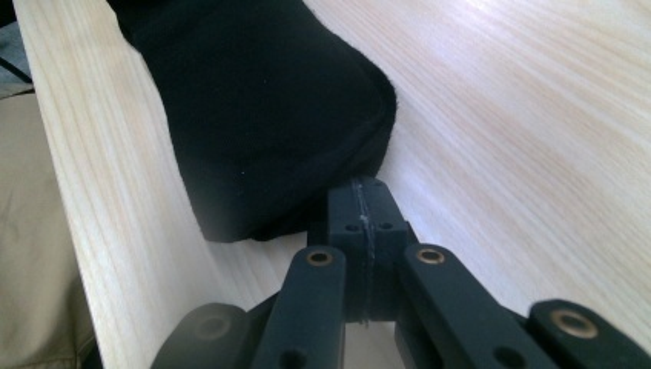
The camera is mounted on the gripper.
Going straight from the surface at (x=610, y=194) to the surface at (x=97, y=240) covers 18 centimeters.
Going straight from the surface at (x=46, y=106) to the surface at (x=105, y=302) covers 11 centimeters.
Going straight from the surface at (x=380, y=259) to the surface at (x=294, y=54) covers 10 centimeters.
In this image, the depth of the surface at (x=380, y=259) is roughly 7 centimeters.
